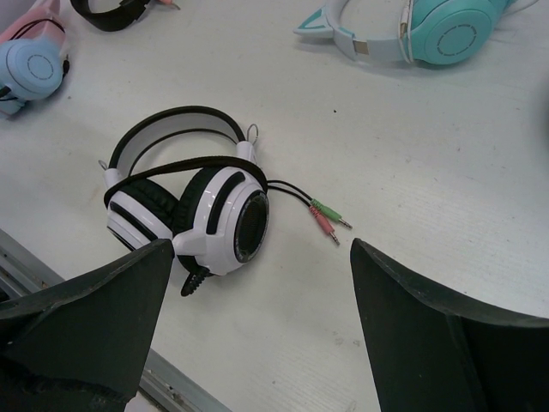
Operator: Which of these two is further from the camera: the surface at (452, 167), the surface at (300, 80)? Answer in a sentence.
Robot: The surface at (300, 80) is the more distant one.
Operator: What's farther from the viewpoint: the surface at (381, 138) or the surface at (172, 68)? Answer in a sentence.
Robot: The surface at (172, 68) is further away.
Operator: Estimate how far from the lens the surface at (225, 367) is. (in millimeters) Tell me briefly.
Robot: About 313mm.
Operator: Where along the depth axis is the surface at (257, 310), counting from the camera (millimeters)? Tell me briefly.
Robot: 323mm.
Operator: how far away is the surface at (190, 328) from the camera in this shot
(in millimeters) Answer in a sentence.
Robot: The depth is 335mm.
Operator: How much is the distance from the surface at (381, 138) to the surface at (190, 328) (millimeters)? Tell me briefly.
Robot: approx 275mm
